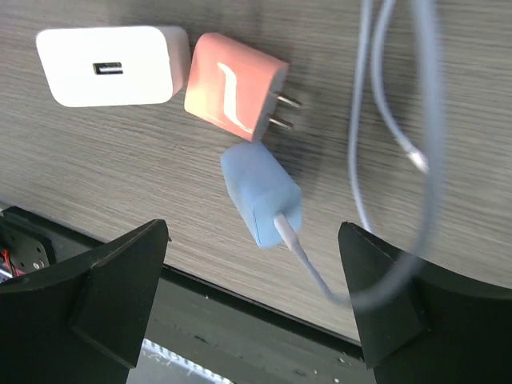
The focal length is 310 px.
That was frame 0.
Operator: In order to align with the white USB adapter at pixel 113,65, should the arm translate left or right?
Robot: Left.
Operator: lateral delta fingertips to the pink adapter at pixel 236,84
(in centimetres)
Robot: Left by 0.7 cm.
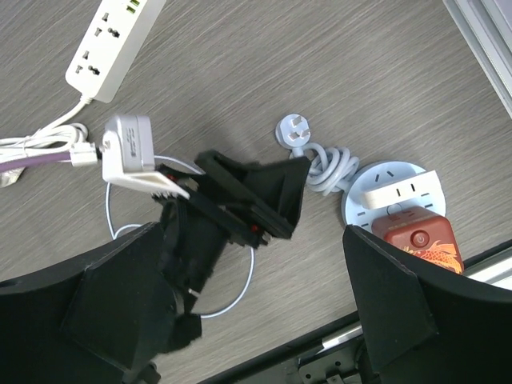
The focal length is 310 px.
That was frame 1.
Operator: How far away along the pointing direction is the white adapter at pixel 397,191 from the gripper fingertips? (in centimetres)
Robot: About 8.8 cm.
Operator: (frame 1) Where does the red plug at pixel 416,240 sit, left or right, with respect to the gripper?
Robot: Right.
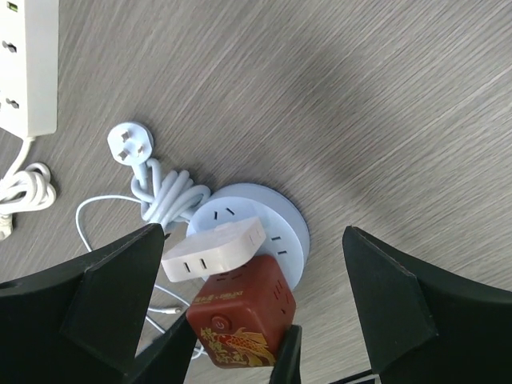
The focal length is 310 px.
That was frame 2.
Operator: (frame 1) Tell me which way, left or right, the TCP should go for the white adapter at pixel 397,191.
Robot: Right.
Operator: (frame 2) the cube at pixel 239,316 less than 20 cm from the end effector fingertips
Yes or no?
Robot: Yes.
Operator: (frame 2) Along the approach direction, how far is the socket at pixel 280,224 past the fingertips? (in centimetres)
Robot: About 4.6 cm.
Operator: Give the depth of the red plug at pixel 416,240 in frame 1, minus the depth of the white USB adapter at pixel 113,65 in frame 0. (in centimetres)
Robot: 13.3 cm.
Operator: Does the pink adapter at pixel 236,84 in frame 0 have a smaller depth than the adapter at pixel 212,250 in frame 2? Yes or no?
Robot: Yes.
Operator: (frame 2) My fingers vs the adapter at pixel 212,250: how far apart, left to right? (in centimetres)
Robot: Left by 2.4 cm.
